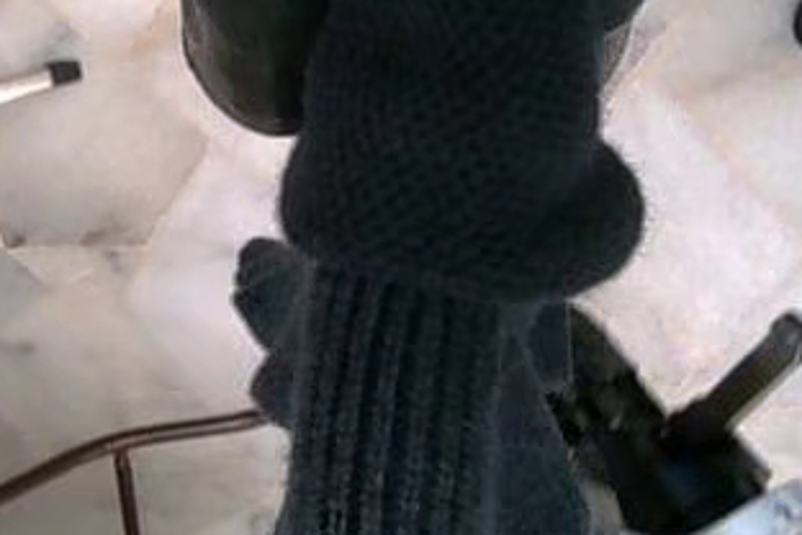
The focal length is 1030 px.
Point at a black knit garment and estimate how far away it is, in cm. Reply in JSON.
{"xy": [456, 194], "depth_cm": 6.0}
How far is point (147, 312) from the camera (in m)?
1.146
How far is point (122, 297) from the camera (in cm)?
114.9
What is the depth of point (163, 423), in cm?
109.4
